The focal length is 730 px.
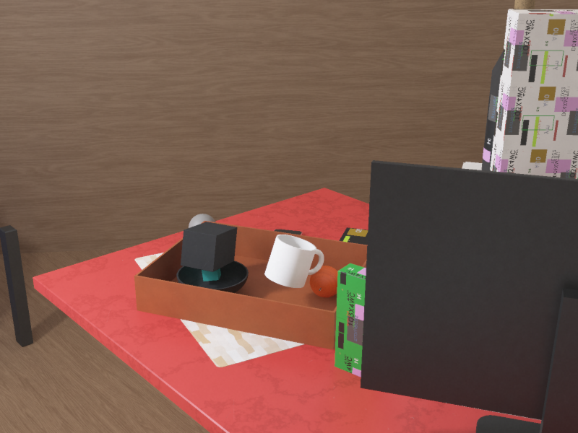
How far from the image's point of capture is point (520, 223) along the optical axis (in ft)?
2.98

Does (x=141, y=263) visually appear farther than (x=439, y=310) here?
Yes

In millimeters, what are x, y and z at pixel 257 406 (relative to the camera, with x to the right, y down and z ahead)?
(-49, 298, 1148)

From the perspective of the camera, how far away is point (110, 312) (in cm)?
142.1

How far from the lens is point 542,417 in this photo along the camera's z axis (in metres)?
0.98

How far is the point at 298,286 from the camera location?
1.40 metres

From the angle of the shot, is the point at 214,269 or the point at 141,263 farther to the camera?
the point at 141,263

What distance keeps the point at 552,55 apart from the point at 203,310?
746mm

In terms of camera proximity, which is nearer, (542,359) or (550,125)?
(542,359)

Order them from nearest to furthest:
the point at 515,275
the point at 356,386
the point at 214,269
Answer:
the point at 515,275 < the point at 356,386 < the point at 214,269

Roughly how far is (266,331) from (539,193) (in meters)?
0.61

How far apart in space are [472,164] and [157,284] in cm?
62.5

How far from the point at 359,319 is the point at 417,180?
340 millimetres

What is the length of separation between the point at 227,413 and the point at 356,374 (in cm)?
23.1

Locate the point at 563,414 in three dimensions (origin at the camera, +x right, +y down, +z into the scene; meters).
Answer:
(0.357, 0.258, 0.955)

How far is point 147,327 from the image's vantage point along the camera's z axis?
4.491 ft

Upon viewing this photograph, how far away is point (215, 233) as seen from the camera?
1443mm

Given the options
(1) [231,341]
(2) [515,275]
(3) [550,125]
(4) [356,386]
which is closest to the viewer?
(2) [515,275]

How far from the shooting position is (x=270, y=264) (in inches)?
55.00

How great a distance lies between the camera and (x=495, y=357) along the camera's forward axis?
0.98 metres

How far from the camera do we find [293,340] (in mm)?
1324

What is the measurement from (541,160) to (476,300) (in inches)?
11.10

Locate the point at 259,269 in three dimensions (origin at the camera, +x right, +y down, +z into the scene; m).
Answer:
(-0.065, 0.115, 1.593)
